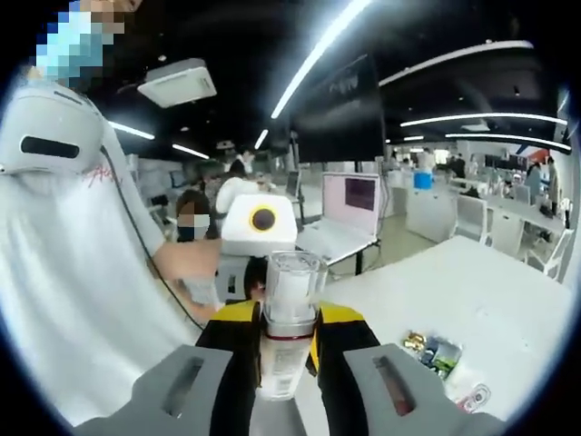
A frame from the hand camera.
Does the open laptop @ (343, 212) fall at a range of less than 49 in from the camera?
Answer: yes
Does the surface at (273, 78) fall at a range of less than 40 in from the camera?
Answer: no
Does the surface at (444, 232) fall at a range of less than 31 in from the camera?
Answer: no
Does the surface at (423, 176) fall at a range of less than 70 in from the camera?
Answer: no
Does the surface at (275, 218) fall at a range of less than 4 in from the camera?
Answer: no
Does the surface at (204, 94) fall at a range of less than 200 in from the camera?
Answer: yes
